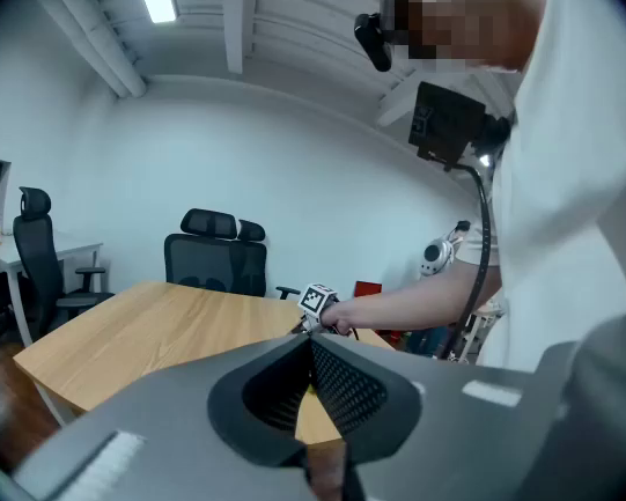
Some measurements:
Figure out whether the spot at x=293, y=186 or the spot at x=443, y=178 is nearer the camera. The spot at x=293, y=186.
Is the distance from the camera to the spot at x=403, y=256 greater than the distance to the spot at x=237, y=274? Answer yes or no. Yes.
Where along the depth axis is the spot at x=190, y=172, counting from the camera in meters? Around 1.22 m.
How far does the camera sit from the spot at x=281, y=230 in meters? Around 1.50 m.
How far is the spot at x=157, y=226 from where the picture was taken in meters? Around 1.19 m.
